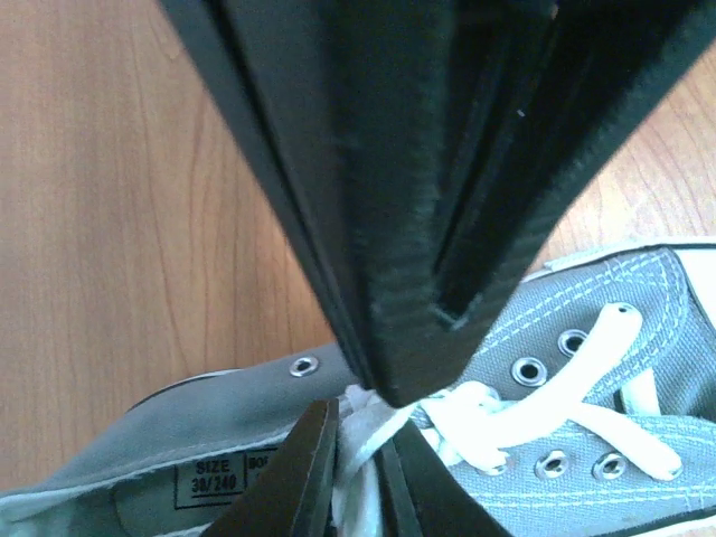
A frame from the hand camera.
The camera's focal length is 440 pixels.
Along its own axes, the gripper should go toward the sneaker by 2.2 inches to the right and 0.5 inches down.
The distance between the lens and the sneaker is 4.4 inches.
